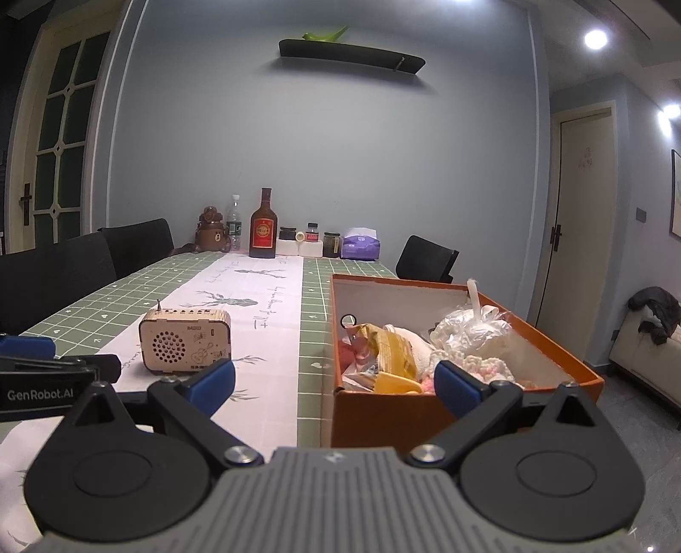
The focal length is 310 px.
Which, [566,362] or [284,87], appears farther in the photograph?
[284,87]

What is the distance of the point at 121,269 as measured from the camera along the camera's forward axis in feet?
2.41

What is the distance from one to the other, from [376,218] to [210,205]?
2.282 ft

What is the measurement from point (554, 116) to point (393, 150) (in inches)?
91.61

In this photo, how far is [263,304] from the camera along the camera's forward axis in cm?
64.3

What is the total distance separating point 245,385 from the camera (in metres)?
0.35

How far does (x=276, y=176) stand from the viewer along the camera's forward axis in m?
1.23

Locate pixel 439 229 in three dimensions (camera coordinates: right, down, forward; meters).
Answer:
(0.462, -0.252, 1.344)

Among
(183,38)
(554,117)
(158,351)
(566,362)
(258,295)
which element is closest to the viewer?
(566,362)

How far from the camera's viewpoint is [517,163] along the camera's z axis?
4.252 ft

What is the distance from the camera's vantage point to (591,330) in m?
1.83

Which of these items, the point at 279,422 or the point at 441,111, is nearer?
the point at 279,422

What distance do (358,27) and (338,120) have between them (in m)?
0.50

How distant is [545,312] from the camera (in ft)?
8.14

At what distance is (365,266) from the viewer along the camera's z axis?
1155mm

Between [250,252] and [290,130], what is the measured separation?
0.53 metres

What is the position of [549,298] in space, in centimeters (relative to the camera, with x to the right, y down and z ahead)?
(196.6, 10.9, 245.1)
